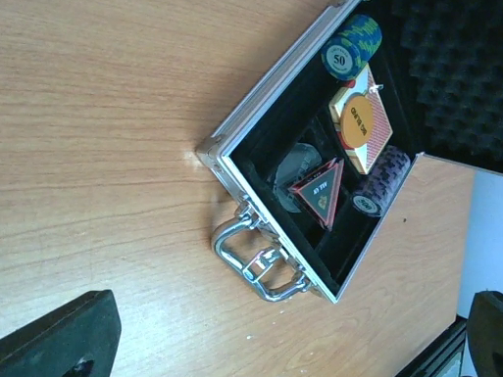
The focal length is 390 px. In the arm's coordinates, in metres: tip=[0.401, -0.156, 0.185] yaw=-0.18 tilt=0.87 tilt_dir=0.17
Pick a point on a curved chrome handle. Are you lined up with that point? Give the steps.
Curved chrome handle: at (245, 220)
Going straight down, the gripper lands at: (60, 204)
Offset right in the image ≈ 0.110 m
Offset up in the image ≈ -0.027 m
Image right, in the arm's axes = (cos(yaw), sin(yaw)) = (cos(-0.18), sin(-0.18)) = (0.984, -0.179)
Image up, in the arm's axes = (-sin(yaw), cos(yaw)) = (0.179, 0.984)
Move = offset right * image right + offset up * image up = 0.110 * (0.984, -0.179) + (-0.027) * (0.179, 0.984) = (0.103, -0.046) m
Target = tip + move = (0.401, -0.156) + (0.103, -0.046) = (0.504, -0.202) m
Distance to move = sqrt(0.103^2 + (-0.046)^2) = 0.113 m
Lined up (within 0.02 m)? 0.113 >= 0.02, so no
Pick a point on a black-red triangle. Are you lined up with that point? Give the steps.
Black-red triangle: at (319, 189)
Going straight down, the gripper lands at: (60, 204)
Offset right in the image ≈ 0.202 m
Offset up in the image ≈ -0.018 m (measured parallel to the ground, though from here the point appears above the landing spot)
Image right, in the arm's axes = (cos(yaw), sin(yaw)) = (cos(-0.18), sin(-0.18)) = (0.984, -0.179)
Image up, in the arm's axes = (-sin(yaw), cos(yaw)) = (0.179, 0.984)
Move = offset right * image right + offset up * image up = 0.202 * (0.984, -0.179) + (-0.018) * (0.179, 0.984) = (0.196, -0.054) m
Target = tip + move = (0.401, -0.156) + (0.196, -0.054) = (0.597, -0.210) m
Distance to move = sqrt(0.196^2 + (-0.054)^2) = 0.203 m
Lined up (within 0.02 m)? 0.203 >= 0.02, so no
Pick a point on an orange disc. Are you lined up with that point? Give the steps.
Orange disc: at (356, 119)
Going straight down, the gripper lands at: (60, 204)
Offset right in the image ≈ 0.240 m
Offset up in the image ≈ 0.044 m
Image right, in the arm's axes = (cos(yaw), sin(yaw)) = (cos(-0.18), sin(-0.18)) = (0.984, -0.179)
Image up, in the arm's axes = (-sin(yaw), cos(yaw)) = (0.179, 0.984)
Move = offset right * image right + offset up * image up = 0.240 * (0.984, -0.179) + 0.044 * (0.179, 0.984) = (0.244, 0.000) m
Target = tip + move = (0.401, -0.156) + (0.244, 0.000) = (0.645, -0.156) m
Distance to move = sqrt(0.244^2 + 0.000^2) = 0.244 m
Lined up (within 0.02 m)? 0.244 >= 0.02, so no
